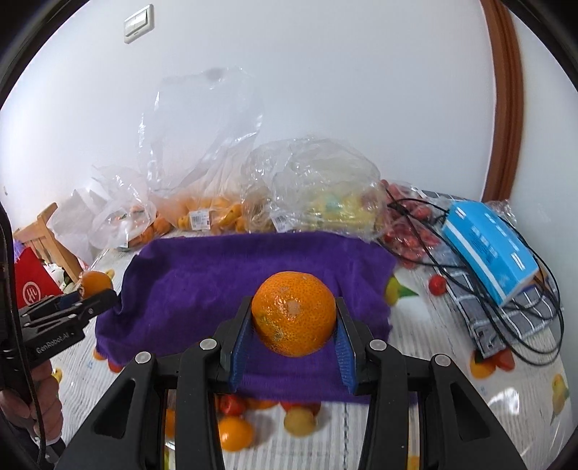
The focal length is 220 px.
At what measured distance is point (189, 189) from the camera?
1.054ft

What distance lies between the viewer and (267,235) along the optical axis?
0.32 meters

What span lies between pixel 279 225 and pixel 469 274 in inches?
11.64

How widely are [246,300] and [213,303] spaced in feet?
0.60

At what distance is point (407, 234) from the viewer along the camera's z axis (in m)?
0.29

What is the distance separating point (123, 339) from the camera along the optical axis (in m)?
0.21

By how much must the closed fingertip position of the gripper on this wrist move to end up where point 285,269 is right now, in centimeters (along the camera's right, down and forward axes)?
(-1.2, -0.5, 17.5)

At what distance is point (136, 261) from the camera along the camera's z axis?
27.9 cm

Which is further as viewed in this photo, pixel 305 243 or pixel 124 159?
pixel 124 159

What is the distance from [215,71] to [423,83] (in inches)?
14.71

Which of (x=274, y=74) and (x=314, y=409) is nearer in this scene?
(x=314, y=409)

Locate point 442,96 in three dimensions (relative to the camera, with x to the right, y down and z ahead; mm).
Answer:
(300, -300, 295)

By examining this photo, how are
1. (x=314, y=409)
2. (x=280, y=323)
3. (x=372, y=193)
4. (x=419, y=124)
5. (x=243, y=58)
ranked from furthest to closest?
(x=419, y=124), (x=243, y=58), (x=372, y=193), (x=314, y=409), (x=280, y=323)

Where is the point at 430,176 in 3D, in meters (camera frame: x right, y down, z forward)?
(0.304, -0.154, 0.409)

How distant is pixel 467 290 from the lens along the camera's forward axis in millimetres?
218

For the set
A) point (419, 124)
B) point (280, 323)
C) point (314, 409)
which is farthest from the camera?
point (419, 124)

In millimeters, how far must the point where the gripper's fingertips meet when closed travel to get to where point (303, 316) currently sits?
35

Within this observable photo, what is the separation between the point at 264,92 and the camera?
344mm

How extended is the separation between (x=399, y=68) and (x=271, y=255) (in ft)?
1.38

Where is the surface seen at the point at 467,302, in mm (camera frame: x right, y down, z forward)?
(213, 69, 204)

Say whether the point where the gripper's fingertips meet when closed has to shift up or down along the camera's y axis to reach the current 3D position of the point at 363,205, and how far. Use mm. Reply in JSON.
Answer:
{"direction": "up", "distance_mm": 86}

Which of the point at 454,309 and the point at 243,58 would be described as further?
the point at 243,58

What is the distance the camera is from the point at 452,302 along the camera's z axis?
0.23m

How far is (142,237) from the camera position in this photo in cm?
38.0

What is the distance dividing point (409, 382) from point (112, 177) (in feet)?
1.46

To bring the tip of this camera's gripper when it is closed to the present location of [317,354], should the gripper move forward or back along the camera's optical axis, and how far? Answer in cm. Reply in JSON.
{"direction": "forward", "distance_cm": 7.4}

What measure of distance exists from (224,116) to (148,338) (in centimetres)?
30.7
